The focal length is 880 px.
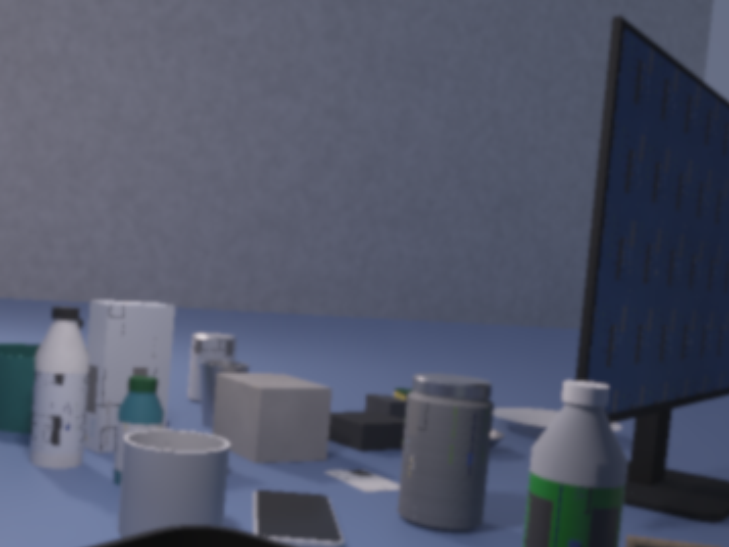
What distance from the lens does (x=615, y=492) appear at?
61.3cm

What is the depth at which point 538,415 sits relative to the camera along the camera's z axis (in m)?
1.516

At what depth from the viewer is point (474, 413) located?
79.9cm

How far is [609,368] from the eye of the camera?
0.873m

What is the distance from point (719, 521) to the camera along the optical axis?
37.34 inches

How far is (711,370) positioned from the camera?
119.3 cm
